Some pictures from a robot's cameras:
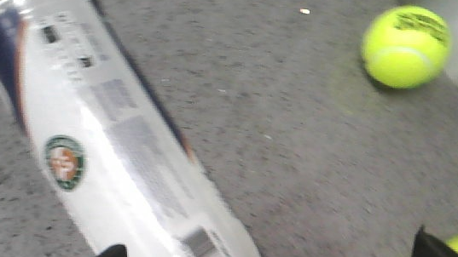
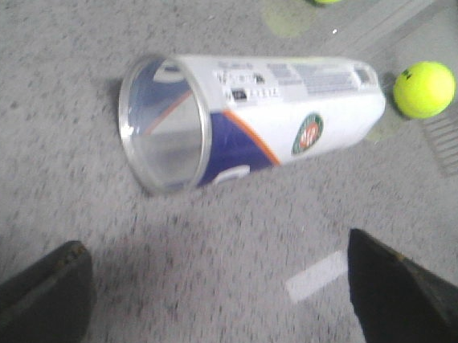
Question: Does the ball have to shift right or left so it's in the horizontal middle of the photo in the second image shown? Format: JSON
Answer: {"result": "left"}

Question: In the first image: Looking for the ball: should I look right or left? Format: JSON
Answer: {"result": "right"}

